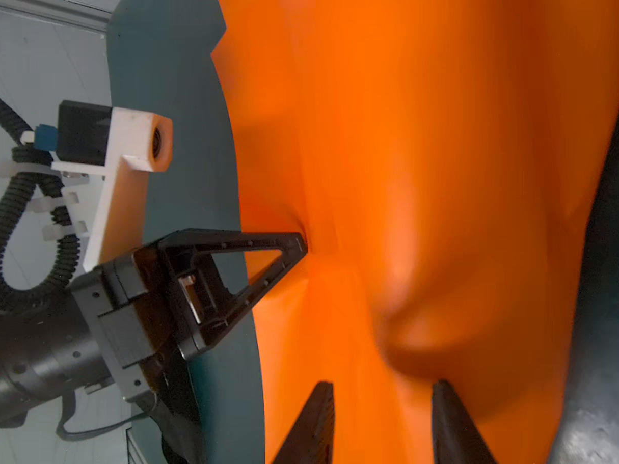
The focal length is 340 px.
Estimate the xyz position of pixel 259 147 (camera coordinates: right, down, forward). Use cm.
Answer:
(-3.0, -5.2, 23.0)

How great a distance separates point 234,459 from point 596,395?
1.123 ft

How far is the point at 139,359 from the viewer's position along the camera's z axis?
18.8 cm

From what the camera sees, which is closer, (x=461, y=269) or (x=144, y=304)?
(x=461, y=269)

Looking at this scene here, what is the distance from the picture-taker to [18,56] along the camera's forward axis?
2.031 feet

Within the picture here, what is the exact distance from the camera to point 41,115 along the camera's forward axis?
2.110ft

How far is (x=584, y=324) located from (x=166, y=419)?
475mm

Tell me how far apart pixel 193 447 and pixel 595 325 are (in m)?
0.44

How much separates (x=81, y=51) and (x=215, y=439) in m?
0.64

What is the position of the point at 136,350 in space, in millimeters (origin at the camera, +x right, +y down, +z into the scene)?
(-81, 53, 188)

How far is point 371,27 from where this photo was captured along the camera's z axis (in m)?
0.08

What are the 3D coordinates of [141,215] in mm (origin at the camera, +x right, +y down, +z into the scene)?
(-92, -10, 215)

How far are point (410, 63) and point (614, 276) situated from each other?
101 mm

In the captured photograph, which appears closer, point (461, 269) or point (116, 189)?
point (461, 269)

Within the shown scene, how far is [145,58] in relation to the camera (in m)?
0.51

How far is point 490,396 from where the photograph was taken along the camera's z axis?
98mm

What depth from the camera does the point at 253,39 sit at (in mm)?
210

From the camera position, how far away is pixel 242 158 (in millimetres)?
238

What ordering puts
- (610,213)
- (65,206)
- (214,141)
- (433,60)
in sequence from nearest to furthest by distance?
(433,60)
(610,213)
(65,206)
(214,141)

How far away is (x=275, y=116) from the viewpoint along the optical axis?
0.22 metres

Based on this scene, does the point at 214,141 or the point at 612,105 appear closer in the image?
the point at 612,105

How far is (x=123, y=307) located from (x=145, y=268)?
1.9 cm

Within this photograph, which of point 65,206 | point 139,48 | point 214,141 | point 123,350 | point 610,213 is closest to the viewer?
point 610,213
